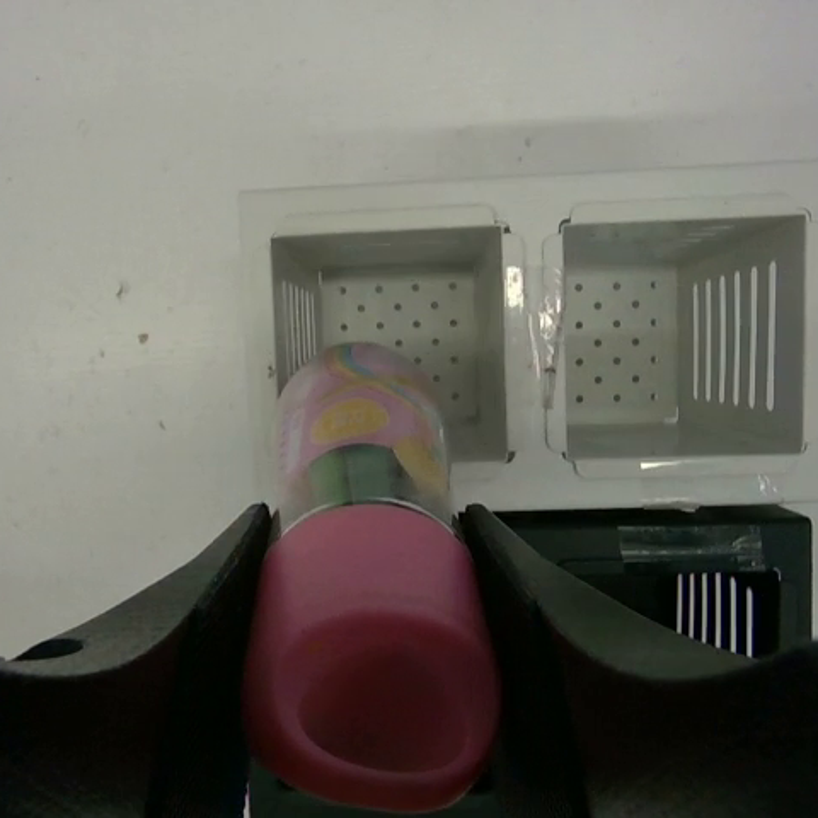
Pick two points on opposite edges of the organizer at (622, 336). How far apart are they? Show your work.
Actual span ≈ 10.4 cm
Opposite edges: (539, 178), (556, 506)
Span in pixels = √((556 − 539)² + (506 − 178)²) = 328 px
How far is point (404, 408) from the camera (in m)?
0.148
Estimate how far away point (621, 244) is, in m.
0.241
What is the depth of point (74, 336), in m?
0.355
